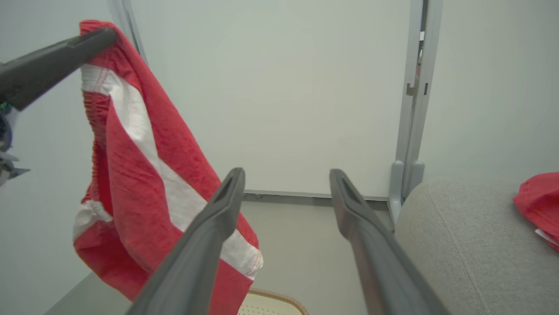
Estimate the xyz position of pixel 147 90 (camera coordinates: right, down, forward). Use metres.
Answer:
(-0.106, -0.054, 0.171)

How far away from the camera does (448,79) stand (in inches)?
24.83

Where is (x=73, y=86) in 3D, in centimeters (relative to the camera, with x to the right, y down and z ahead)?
(-59.0, -20.3, 59.2)

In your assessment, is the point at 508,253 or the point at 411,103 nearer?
the point at 508,253

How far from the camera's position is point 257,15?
693mm

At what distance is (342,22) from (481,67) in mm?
426

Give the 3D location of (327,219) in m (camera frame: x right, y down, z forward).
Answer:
(0.202, 0.255, 0.869)

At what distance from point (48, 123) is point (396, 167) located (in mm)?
1069

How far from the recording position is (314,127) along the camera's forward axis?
2.632ft

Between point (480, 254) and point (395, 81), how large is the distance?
0.554m

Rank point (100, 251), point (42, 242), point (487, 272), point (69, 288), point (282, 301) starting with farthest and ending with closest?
point (69, 288) > point (42, 242) > point (282, 301) > point (487, 272) > point (100, 251)

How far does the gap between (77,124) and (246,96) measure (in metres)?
0.532

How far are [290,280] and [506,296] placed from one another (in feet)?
1.719

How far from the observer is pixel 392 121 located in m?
0.723

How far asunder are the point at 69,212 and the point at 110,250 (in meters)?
0.622

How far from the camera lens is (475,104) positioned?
633mm

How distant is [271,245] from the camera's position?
0.780 m

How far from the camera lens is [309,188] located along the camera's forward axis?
2.994ft

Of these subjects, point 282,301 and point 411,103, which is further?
point 411,103

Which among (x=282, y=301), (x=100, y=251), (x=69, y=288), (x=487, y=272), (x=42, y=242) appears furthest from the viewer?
(x=69, y=288)

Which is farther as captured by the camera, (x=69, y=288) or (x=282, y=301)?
(x=69, y=288)

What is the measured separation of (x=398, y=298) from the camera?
0.052 m

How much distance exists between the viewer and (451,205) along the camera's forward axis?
0.374 metres
